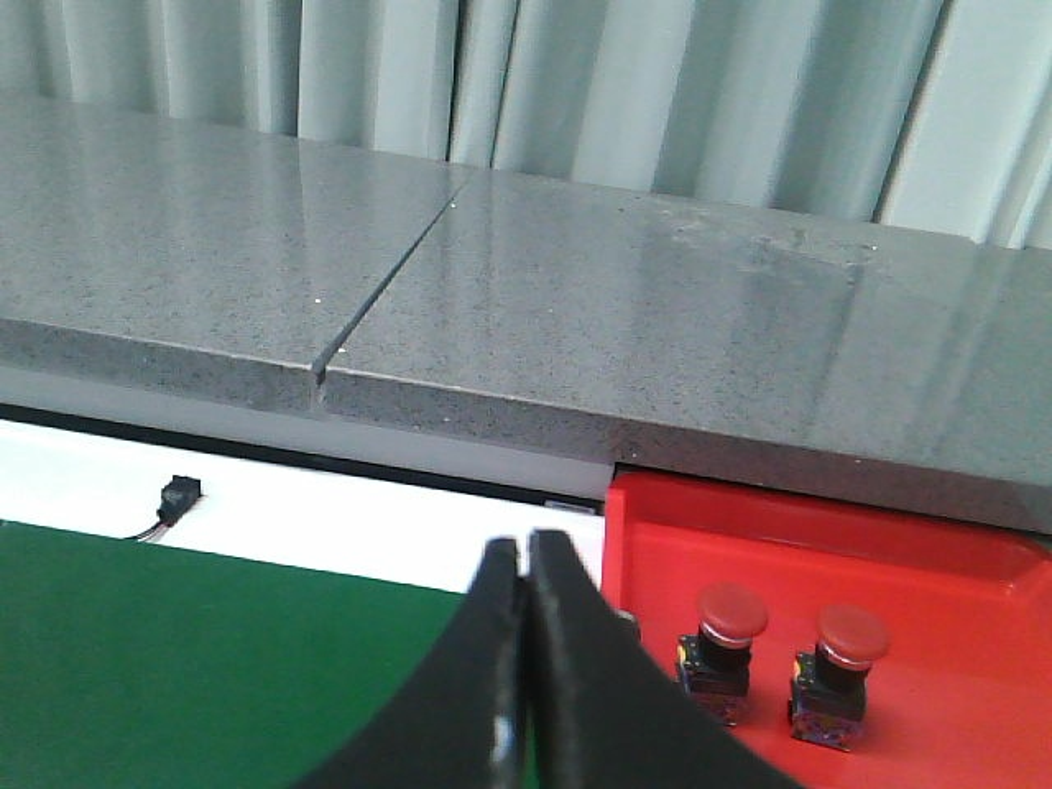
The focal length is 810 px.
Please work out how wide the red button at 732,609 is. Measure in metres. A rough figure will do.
0.04 metres
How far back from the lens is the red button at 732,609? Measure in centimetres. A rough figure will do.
43 centimetres
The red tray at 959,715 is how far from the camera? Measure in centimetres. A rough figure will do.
48 centimetres
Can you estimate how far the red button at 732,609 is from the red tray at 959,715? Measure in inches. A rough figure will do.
7 inches
